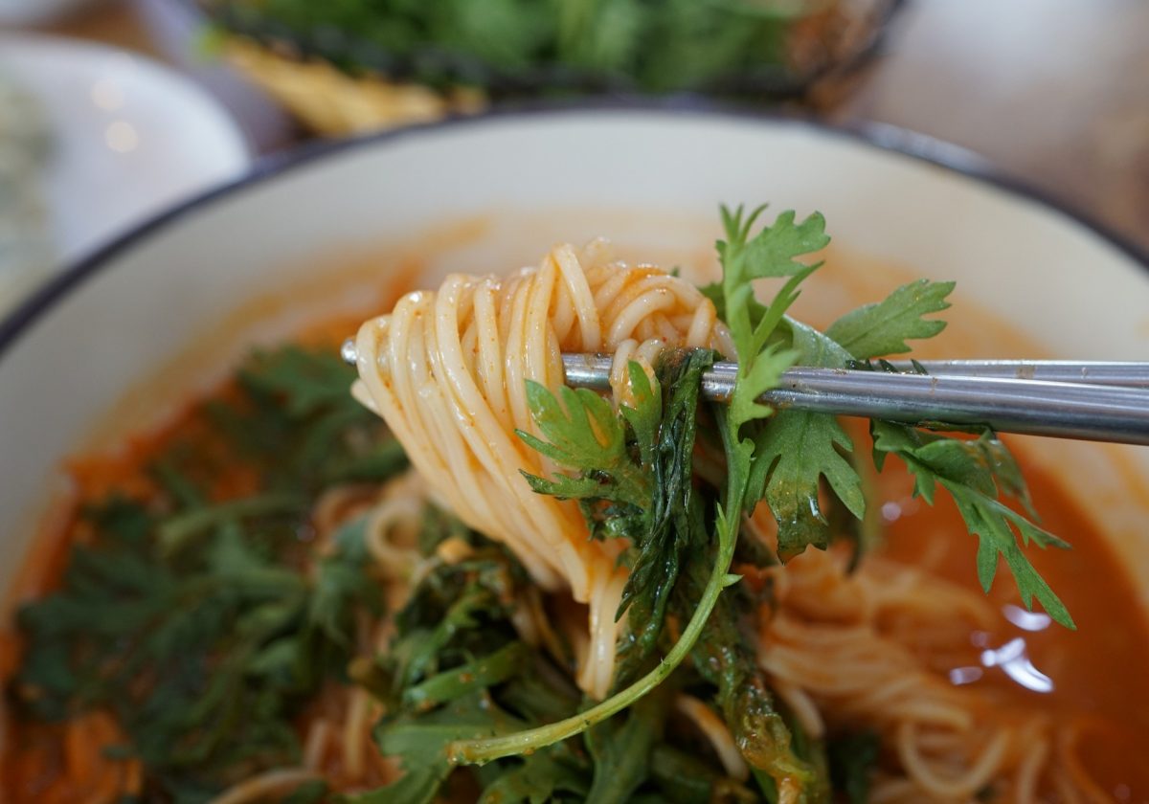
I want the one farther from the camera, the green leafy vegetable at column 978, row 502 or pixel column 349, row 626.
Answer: Pixel column 349, row 626.
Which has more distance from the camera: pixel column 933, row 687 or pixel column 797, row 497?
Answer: Pixel column 933, row 687.
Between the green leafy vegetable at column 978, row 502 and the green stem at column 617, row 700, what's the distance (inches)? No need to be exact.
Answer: Approx. 2 in.
